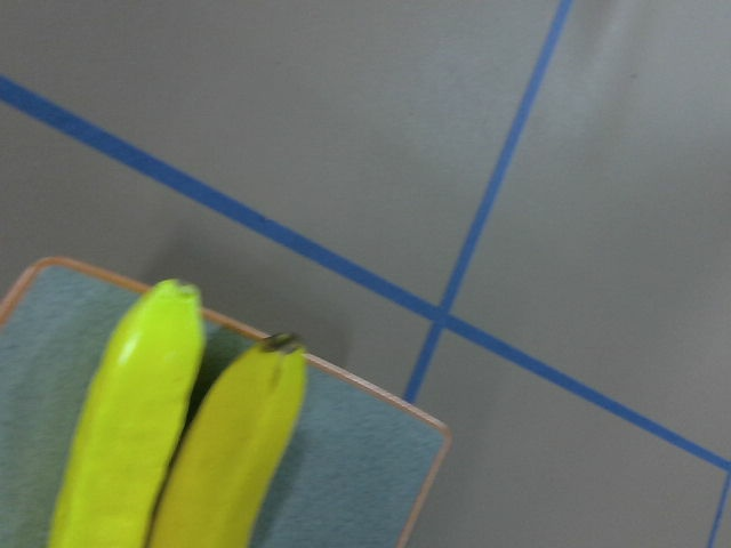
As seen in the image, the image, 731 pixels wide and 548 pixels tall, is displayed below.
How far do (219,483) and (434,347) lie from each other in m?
0.180

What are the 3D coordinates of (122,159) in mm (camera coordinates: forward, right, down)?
(257, -118, -57)

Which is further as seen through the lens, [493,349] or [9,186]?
[493,349]

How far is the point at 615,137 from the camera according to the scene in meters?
0.421

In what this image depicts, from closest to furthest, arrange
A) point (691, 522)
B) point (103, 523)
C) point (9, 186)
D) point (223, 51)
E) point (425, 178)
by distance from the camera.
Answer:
1. point (103, 523)
2. point (9, 186)
3. point (223, 51)
4. point (425, 178)
5. point (691, 522)

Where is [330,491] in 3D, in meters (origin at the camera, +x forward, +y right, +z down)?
(0.260, -0.017, 0.106)

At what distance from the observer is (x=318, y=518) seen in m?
0.260

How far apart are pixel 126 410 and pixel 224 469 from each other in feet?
0.146

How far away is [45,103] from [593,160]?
0.365m

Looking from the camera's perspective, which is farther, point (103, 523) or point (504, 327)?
point (504, 327)

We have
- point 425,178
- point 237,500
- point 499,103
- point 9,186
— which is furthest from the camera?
point 499,103

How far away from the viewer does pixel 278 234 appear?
0.295 meters

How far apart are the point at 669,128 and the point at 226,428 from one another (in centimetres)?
44.2

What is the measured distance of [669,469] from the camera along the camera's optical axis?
1.569 ft

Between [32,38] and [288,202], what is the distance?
139 mm

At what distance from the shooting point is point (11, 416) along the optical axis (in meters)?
0.194

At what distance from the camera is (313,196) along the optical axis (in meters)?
0.304

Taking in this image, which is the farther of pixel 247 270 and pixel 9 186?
pixel 247 270

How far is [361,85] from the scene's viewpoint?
315 mm

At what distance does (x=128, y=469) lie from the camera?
0.614 feet

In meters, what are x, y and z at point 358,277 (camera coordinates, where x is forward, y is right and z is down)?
(0.320, -0.004, 0.001)

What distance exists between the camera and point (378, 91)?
320 millimetres

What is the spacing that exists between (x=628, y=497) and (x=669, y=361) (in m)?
0.124
